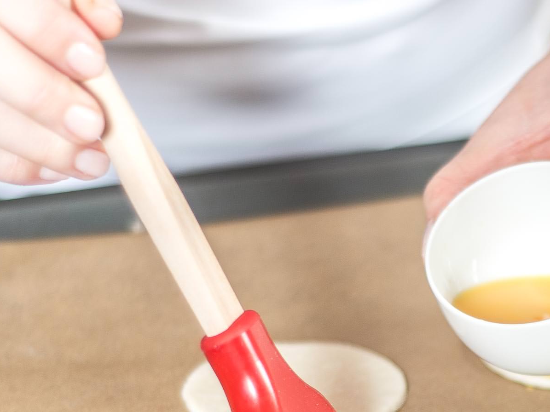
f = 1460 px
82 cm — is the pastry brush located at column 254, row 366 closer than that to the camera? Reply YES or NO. YES
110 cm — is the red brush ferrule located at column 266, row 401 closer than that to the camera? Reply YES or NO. YES
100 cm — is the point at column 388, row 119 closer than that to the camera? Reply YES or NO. YES
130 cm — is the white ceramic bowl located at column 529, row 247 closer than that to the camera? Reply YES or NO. YES
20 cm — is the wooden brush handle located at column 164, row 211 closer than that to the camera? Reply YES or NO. NO
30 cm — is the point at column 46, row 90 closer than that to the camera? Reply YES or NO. NO
